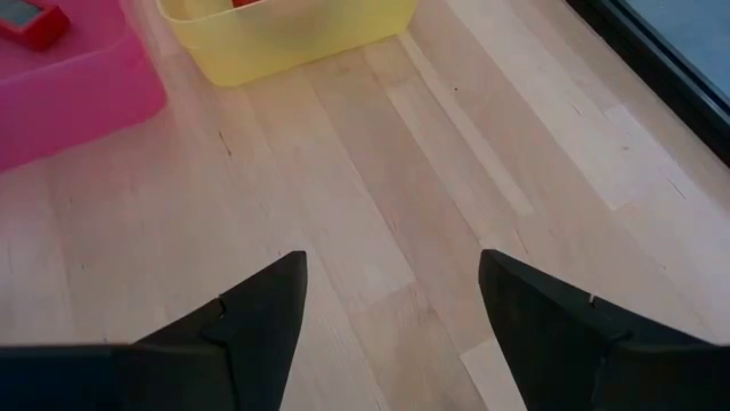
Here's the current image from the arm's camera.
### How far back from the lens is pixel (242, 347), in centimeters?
The camera is 6.3 cm from pixel (242, 347).

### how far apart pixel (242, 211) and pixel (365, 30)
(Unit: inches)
Around 6.5 in, point to point.

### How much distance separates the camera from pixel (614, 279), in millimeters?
The depth is 229 mm.

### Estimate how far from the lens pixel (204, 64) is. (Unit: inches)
Looks like 9.8 in.

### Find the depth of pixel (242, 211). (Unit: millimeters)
Its depth is about 238 mm.

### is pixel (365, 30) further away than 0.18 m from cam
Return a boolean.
true

